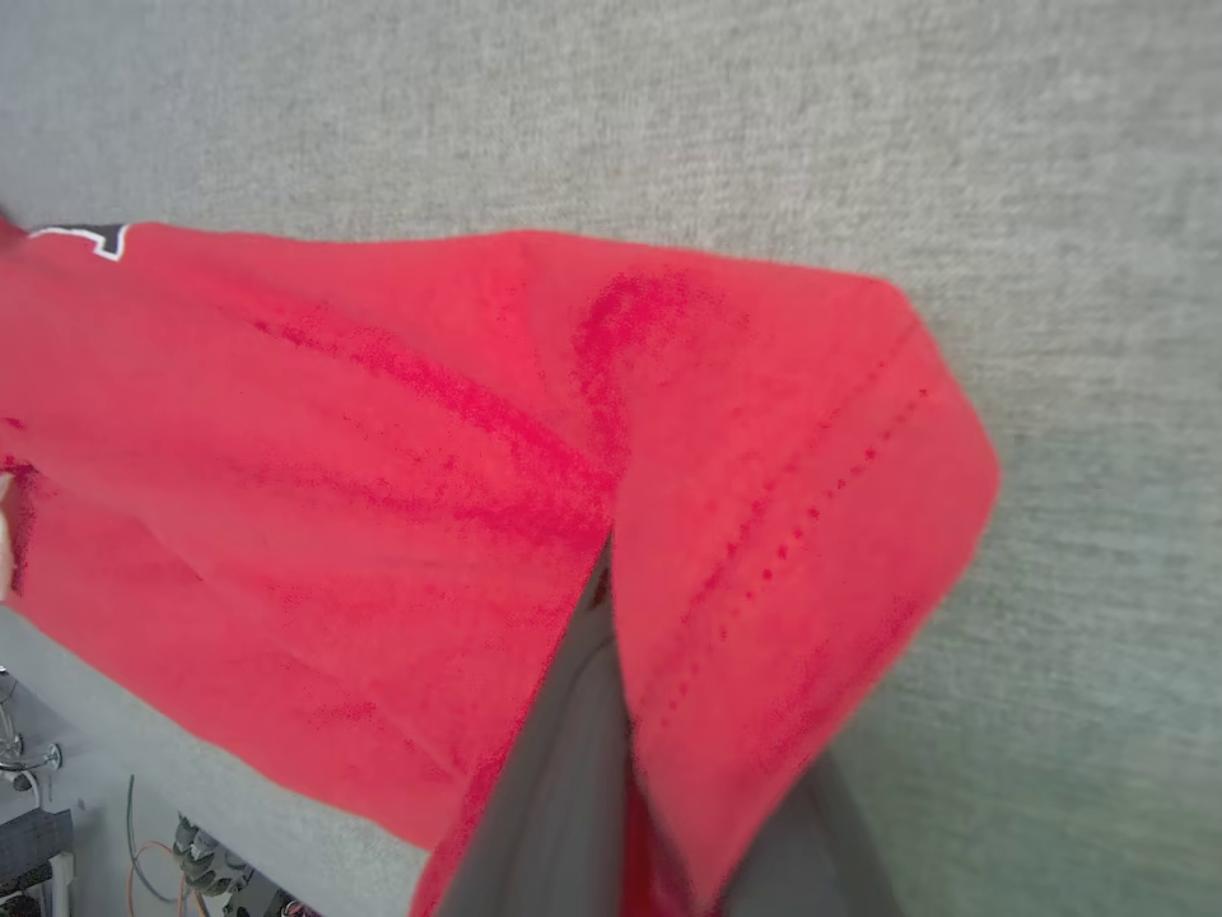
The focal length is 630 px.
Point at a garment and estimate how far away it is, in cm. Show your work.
Pixel: (322, 441)
Edge pixels: (373, 818), (438, 241)
Size in pixels = sqrt((438 - 373)^2 + (818 - 241)^2) = 581 px
Real size ≈ 13.2 cm
Distance = focal length * real size / size in pixels = 630 * 13.2 / 581 = 14.3 cm
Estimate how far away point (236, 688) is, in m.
0.165
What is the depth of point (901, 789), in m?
0.096
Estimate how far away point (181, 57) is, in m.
0.172
